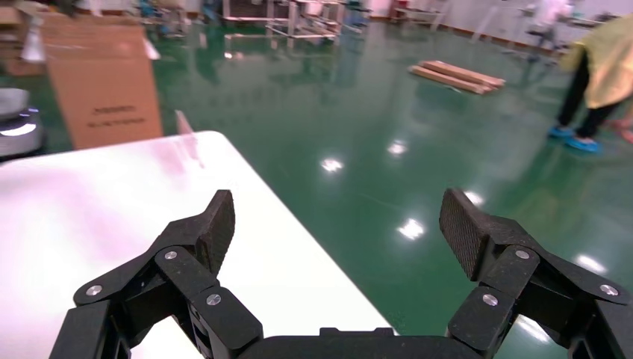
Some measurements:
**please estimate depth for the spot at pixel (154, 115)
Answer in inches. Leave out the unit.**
59.9

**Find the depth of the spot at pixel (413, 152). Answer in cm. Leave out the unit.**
235.5

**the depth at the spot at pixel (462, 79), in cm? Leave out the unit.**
368.0

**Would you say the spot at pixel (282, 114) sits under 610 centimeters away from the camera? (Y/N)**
Y

